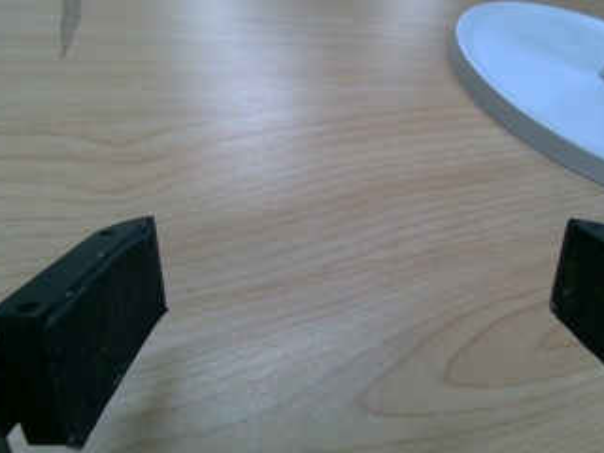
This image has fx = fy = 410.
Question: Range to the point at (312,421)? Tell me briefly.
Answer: Measured from the camera, the point at (312,421) is 4.2 in away.

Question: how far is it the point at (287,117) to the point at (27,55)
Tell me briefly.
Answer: Straight-line distance, the point at (287,117) to the point at (27,55): 4.7 in.

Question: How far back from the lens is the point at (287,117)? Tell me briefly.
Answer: From where the picture was taken, the point at (287,117) is about 7.4 in away.

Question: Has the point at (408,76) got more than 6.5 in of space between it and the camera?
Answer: Yep

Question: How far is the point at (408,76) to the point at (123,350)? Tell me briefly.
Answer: The point at (123,350) lies at a distance from the point at (408,76) of about 8.2 in.

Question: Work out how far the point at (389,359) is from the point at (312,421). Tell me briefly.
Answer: The point at (312,421) lies at a distance from the point at (389,359) of about 1.2 in.

